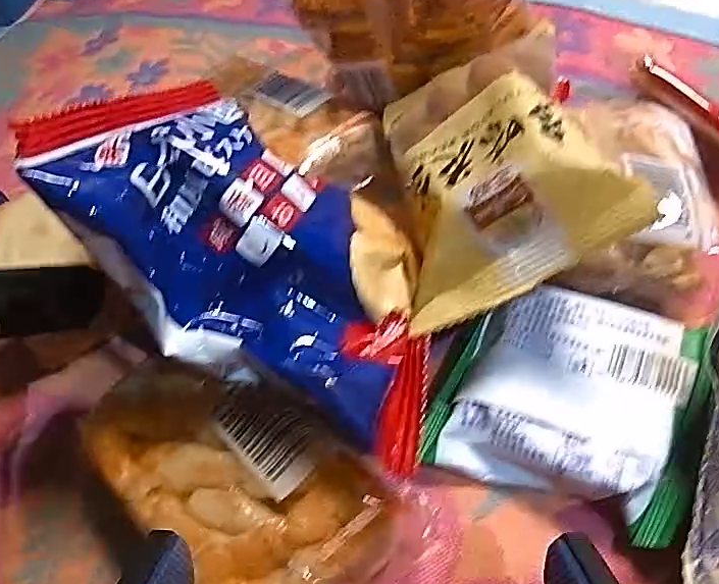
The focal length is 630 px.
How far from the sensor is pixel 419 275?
148 millimetres

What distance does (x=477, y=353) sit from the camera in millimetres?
166

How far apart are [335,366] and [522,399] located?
5.7 centimetres

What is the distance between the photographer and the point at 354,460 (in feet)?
0.424

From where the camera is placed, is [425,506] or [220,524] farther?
[425,506]

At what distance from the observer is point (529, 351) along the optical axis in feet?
0.528

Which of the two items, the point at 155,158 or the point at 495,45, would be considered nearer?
the point at 155,158

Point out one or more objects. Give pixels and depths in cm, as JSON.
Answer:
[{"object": "small red stick", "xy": [703, 108], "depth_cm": 19.9}, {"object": "yellow bag", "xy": [509, 205], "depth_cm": 13.7}, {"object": "blue bag", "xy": [214, 247], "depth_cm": 12.3}]

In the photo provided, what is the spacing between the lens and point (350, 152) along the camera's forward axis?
203 millimetres

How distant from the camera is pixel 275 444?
0.438 feet

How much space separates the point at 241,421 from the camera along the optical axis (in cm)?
13.8

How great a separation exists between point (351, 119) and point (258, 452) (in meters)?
0.119

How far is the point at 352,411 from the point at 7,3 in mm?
465

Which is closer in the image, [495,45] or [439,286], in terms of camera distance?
[439,286]

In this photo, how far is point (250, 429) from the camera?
13.6cm

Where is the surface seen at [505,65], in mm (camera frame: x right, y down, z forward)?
(41, -66, 170)

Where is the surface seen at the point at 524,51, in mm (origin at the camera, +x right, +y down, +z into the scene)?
(48, -72, 172)

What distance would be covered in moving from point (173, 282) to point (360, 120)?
10.9 cm
